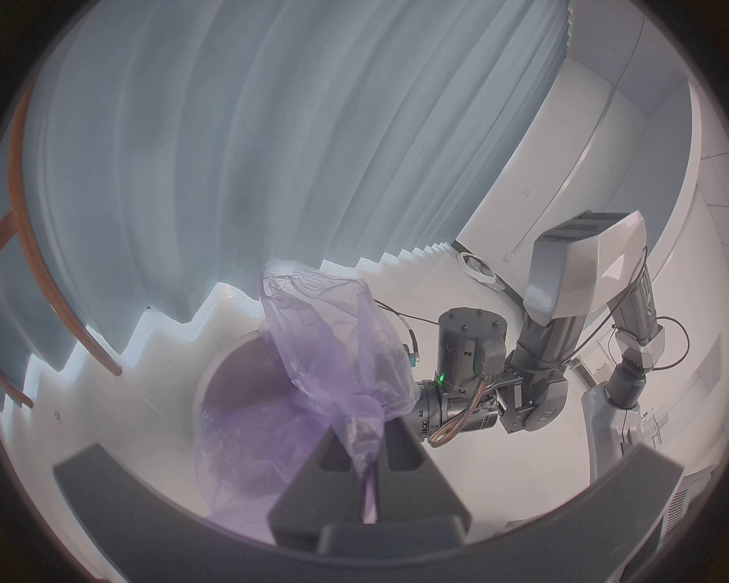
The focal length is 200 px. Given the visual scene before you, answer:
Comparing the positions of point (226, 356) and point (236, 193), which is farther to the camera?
point (236, 193)

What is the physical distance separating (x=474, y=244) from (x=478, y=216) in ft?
0.98

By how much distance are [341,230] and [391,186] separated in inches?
9.26

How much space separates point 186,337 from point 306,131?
51.8cm

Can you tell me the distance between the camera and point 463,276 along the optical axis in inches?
59.29

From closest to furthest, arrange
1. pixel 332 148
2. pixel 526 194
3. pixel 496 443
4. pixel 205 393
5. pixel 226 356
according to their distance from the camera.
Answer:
pixel 205 393, pixel 226 356, pixel 332 148, pixel 496 443, pixel 526 194

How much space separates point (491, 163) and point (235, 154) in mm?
1630

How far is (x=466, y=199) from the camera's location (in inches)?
52.07

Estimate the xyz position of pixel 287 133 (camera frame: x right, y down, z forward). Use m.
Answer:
(-0.130, -0.270, 0.265)

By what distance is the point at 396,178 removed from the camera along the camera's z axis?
0.62m

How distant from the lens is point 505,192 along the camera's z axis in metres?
1.54

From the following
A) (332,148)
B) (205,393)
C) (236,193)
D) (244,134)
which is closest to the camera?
(205,393)

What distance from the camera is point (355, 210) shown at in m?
0.61

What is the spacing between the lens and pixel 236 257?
1.430ft

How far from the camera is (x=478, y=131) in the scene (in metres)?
0.68

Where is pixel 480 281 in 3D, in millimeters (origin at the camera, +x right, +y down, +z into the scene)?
(1035, -97, 1588)

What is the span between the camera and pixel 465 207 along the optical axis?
144.9 cm

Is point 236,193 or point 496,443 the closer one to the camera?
point 236,193

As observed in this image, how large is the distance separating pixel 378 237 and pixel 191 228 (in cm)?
68.3

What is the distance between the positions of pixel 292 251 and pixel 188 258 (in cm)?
31.8

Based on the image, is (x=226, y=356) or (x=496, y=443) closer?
(x=226, y=356)

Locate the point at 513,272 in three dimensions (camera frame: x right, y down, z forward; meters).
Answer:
(1.577, -0.212, 1.765)

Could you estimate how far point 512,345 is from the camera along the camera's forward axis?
1.11m
